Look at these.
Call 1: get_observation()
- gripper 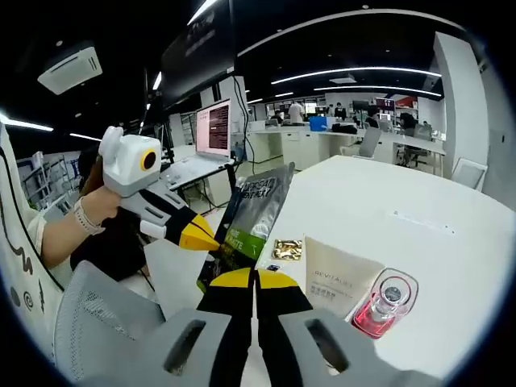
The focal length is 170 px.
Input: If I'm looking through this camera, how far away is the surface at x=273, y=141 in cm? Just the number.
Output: 359.1
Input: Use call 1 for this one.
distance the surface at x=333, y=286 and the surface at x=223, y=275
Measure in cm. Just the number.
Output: 8.2
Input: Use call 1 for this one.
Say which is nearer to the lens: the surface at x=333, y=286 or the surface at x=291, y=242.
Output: surface at x=333, y=286
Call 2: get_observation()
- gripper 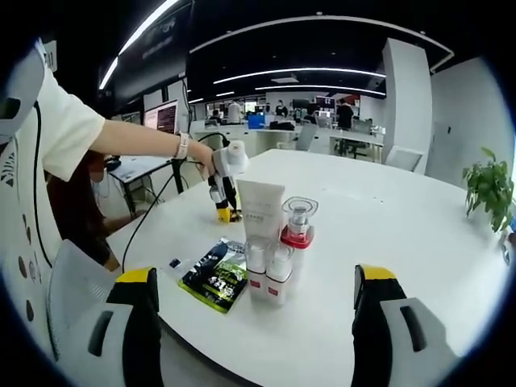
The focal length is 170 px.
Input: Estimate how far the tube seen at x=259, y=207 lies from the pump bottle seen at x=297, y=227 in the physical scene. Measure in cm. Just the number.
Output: 5.0
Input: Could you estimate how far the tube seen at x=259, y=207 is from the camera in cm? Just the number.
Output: 20.5
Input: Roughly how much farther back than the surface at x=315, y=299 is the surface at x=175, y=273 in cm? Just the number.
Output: 6.0
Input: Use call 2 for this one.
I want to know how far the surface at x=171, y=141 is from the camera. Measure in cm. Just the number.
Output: 31.0
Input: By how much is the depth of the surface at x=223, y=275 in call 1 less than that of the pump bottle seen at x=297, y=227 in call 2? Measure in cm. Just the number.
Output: 9.8
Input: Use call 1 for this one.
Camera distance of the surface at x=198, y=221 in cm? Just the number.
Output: 20.7
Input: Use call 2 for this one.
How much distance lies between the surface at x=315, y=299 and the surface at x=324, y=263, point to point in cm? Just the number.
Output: 8.6
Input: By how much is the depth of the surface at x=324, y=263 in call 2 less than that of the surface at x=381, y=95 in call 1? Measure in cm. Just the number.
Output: 299.9
